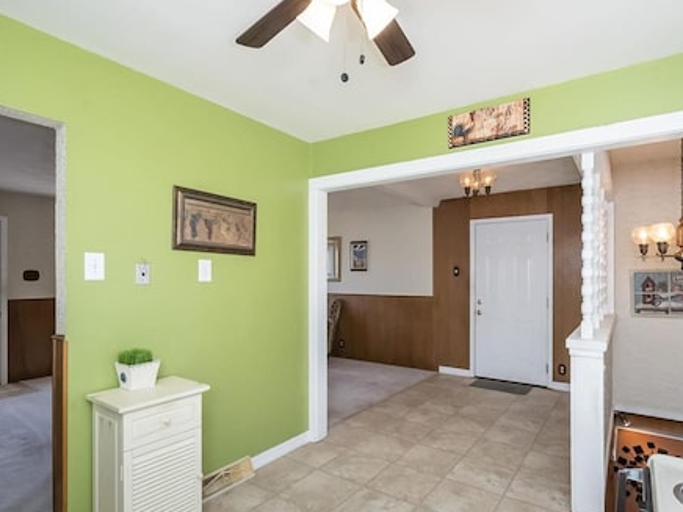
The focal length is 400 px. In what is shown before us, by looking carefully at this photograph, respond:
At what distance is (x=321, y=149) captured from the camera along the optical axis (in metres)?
3.28

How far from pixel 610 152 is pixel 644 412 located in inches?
103

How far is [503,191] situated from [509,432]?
2.97m

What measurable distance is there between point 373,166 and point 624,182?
114 inches

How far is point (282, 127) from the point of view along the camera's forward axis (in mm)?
3020

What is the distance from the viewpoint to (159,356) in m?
2.25

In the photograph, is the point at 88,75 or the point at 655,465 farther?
the point at 88,75

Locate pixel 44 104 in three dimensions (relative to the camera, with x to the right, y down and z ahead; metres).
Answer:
(-1.34, -0.68, 1.90)

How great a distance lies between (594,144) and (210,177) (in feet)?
7.36

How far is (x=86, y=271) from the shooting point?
1983 millimetres

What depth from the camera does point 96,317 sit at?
6.58ft

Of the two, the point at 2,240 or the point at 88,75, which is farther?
the point at 2,240

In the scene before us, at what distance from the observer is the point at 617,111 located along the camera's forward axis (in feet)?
6.74

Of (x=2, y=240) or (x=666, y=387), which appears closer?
(x=666, y=387)

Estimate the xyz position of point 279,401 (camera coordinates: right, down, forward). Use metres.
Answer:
(-0.46, 1.11, 2.97)

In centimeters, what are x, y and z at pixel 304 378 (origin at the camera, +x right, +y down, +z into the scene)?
(-29, 101, 322)

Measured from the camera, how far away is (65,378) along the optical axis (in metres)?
1.89

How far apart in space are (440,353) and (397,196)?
7.42 ft

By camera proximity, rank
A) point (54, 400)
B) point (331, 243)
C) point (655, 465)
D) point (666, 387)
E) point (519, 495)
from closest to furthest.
point (655, 465) → point (54, 400) → point (519, 495) → point (666, 387) → point (331, 243)

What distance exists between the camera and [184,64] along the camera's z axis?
7.16ft

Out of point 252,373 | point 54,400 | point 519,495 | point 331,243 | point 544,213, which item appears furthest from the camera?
point 331,243

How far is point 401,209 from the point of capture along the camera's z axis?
588 cm

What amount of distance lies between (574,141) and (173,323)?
249cm
